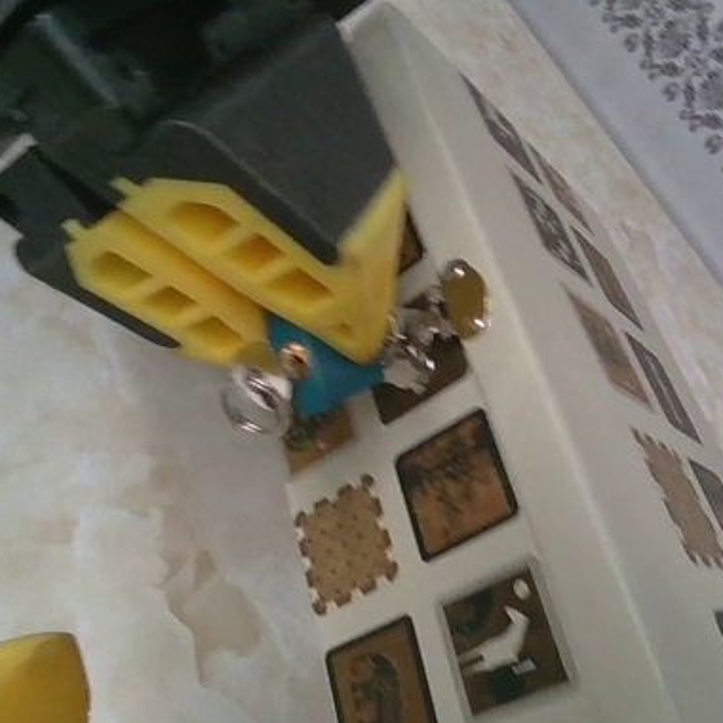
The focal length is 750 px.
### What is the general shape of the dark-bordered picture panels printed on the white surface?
Square with rounded corners

### left or right of the jaws: the spot seen at column 324, row 373
Left.

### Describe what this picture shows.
A black and yellow gripper holds a small blue item with shiny metal rings and a clasp above a white box-like object decorated with small brown pictures, on a pale marbled surface.

